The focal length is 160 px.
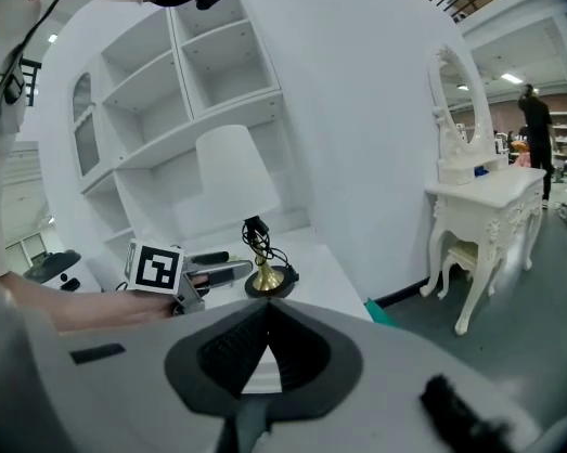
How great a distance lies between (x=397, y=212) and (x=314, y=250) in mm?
629

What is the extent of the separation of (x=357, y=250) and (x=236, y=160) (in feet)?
2.76

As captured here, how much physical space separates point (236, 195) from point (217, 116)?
358mm

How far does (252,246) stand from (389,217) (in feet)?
2.71

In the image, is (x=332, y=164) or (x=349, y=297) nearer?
(x=349, y=297)

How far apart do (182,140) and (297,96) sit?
54.3cm

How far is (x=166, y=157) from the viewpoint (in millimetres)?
619

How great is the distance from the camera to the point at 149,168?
2.107ft

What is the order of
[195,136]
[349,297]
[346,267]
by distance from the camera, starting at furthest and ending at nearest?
[346,267]
[195,136]
[349,297]

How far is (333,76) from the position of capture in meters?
0.60

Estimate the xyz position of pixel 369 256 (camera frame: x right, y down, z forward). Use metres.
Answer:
(0.506, 0.178, 0.916)

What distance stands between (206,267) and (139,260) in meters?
0.10

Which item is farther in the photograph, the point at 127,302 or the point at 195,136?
the point at 195,136

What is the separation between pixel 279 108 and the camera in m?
0.53

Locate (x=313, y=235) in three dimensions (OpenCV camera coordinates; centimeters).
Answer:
(12.5, 3.8, 66.9)

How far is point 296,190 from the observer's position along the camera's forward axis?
75.5 cm

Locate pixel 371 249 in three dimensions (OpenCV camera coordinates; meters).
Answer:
(0.511, 0.138, 0.903)

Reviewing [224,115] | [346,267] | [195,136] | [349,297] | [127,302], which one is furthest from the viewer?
[346,267]

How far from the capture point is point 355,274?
3.125ft

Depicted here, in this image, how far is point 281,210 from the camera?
780mm

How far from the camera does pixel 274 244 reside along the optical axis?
0.69 metres

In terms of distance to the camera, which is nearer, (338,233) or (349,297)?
(349,297)

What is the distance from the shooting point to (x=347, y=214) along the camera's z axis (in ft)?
2.71
